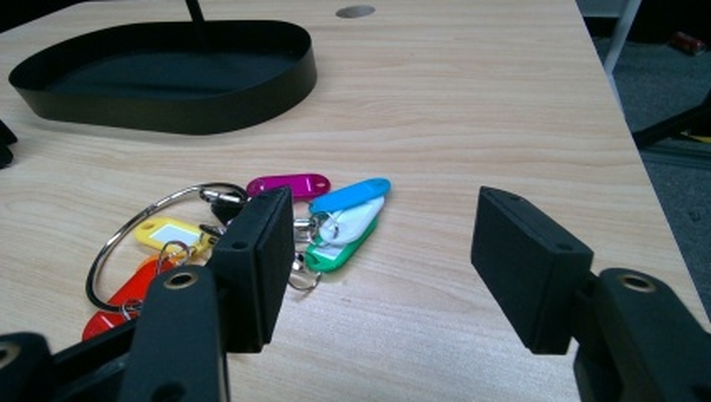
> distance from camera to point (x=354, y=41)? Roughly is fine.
Around 382mm.
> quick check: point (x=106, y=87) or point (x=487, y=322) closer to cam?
Point (x=487, y=322).
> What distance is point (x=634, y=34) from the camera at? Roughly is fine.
Around 1813mm.
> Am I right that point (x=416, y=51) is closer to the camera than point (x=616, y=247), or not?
Nope.
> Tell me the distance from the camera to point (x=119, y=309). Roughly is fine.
Around 159mm.
